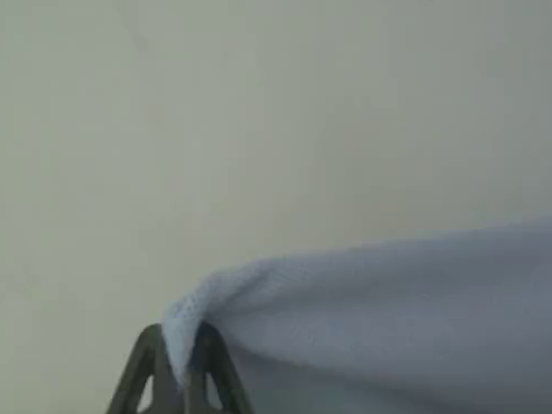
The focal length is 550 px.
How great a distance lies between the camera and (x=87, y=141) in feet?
0.941

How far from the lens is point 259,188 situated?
0.308 meters

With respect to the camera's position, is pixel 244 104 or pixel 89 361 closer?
pixel 244 104

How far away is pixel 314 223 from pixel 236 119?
0.077 meters

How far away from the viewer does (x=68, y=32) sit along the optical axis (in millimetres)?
260

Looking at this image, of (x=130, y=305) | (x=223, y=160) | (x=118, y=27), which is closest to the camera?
(x=118, y=27)

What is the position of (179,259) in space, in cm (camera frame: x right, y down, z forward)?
(-5.9, 3.2, 32.9)

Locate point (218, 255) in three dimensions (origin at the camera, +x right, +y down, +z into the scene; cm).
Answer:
(-3.5, 2.9, 32.8)

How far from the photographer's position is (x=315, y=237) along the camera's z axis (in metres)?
0.327

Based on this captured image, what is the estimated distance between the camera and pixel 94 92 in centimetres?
27.5

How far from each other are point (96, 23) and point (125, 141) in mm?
60

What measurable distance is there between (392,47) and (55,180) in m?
0.188

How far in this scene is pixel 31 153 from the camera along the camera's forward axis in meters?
0.287

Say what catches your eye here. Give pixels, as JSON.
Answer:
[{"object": "garment", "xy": [492, 342]}]

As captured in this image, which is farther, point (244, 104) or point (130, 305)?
point (130, 305)

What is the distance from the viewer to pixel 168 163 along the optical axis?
0.972 ft

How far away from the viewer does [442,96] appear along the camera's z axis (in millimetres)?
290

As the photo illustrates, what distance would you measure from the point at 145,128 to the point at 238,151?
0.051 m
